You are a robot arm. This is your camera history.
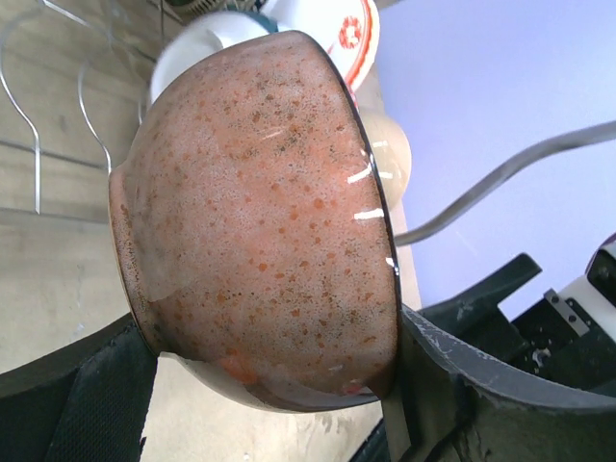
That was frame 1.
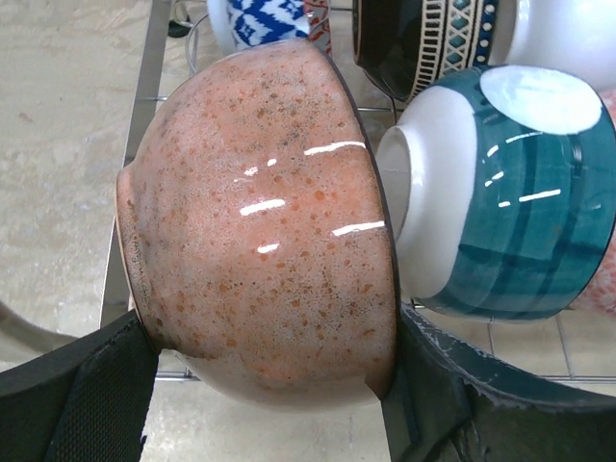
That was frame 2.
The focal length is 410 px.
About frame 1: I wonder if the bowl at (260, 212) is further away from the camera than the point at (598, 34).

No.

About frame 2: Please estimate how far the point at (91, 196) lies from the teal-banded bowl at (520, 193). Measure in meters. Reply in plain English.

0.256 m

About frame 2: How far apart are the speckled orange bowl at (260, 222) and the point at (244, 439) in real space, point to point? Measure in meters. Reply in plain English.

Around 0.183 m.

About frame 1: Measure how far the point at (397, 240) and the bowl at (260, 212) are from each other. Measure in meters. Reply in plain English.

Around 0.326 m.

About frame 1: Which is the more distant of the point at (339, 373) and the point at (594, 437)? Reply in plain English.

It would be the point at (339, 373).

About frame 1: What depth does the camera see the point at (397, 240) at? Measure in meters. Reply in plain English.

The camera is 0.402 m from the point at (397, 240).

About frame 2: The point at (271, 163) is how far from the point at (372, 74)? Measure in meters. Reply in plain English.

~0.175 m

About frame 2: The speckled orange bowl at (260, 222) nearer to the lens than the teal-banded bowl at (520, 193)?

Yes.

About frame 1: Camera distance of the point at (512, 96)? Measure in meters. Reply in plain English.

Somewhere near 0.713 m.

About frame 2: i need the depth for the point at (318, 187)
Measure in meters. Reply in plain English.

Around 0.092 m.

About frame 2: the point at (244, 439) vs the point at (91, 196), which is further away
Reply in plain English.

The more distant is the point at (91, 196).

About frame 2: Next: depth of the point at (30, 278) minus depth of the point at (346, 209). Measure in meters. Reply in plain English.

It's 0.160 m farther away.

